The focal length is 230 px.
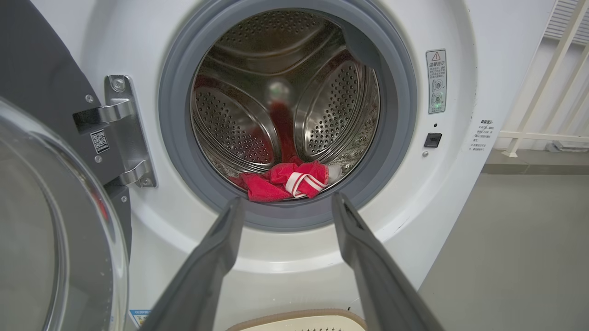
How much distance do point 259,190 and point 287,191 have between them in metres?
0.048

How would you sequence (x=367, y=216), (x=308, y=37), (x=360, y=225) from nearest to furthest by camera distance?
1. (x=360, y=225)
2. (x=367, y=216)
3. (x=308, y=37)

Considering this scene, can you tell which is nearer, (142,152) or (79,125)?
(79,125)

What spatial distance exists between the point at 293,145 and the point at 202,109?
25.0 centimetres

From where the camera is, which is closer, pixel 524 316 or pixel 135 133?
pixel 135 133

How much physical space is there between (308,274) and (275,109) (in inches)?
15.49

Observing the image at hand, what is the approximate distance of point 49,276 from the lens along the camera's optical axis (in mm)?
151

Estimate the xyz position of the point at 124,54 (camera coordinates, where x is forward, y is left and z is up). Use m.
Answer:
(0.212, 0.164, 0.103)

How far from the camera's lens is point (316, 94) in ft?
1.865

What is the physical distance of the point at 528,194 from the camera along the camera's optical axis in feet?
3.386

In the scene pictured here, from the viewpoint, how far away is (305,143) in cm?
62.7

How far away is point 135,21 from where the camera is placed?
20.2cm

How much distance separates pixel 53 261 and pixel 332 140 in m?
0.574

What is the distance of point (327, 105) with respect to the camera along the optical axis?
1.932 feet

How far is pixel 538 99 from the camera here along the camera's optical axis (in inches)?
42.01

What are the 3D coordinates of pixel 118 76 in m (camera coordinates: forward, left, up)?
(0.217, 0.173, 0.082)

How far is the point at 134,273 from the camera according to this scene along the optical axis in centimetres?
31.9

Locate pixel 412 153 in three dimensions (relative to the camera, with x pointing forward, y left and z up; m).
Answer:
(0.317, -0.168, 0.008)

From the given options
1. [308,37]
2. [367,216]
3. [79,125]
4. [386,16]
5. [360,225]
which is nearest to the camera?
[360,225]

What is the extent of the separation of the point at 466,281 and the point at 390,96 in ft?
2.115

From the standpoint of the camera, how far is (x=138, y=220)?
0.281 m

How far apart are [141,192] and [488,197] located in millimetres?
1297

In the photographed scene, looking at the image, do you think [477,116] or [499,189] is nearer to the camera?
[477,116]
